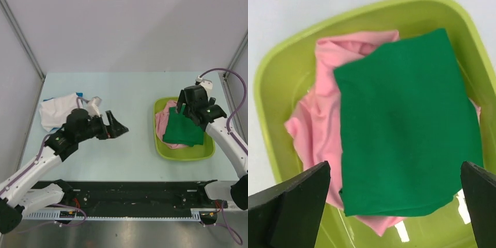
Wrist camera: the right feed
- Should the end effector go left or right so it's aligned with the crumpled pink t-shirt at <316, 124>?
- left
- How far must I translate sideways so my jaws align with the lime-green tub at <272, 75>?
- left: 0.153 m
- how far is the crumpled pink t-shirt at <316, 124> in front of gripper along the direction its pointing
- 0.129 m
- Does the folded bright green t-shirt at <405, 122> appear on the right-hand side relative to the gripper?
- yes
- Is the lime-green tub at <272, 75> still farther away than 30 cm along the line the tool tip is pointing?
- no
